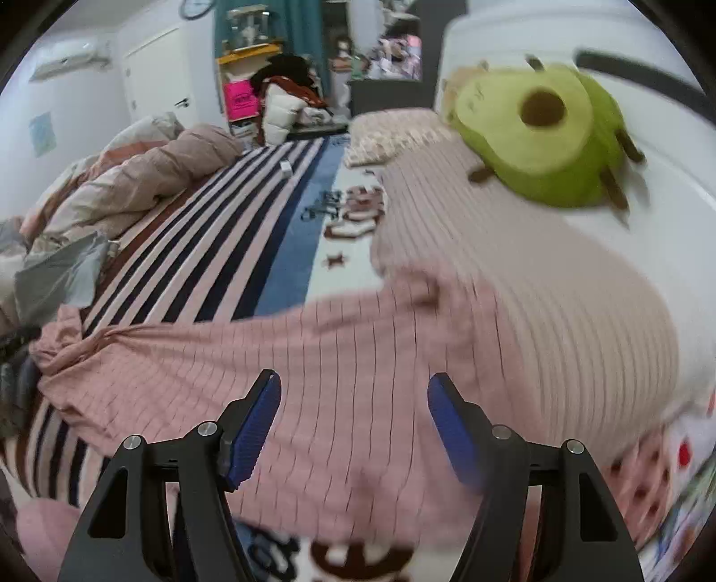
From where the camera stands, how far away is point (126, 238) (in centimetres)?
56.8

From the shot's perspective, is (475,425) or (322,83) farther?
(322,83)

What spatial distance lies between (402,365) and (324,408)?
71 mm

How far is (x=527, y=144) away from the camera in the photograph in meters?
0.308

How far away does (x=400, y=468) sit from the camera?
6.38 inches

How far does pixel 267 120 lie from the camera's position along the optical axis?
1530 mm

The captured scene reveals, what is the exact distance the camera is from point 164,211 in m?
0.669

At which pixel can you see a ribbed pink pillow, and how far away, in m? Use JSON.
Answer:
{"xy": [537, 278], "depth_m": 0.208}

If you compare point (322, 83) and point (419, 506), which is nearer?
point (419, 506)

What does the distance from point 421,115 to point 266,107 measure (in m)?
1.189

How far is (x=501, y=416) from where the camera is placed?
0.143 metres

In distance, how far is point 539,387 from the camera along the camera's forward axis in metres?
0.151

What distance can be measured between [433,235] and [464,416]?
0.884 ft

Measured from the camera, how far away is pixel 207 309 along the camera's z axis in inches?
13.84

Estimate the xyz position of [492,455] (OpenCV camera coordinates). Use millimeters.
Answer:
(39, 42, 61)

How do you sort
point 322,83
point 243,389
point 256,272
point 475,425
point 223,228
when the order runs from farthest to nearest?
point 322,83, point 223,228, point 256,272, point 243,389, point 475,425

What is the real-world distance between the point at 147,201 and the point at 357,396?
86.0 centimetres

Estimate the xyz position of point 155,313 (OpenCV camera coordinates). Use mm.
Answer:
(-310, 14, 352)
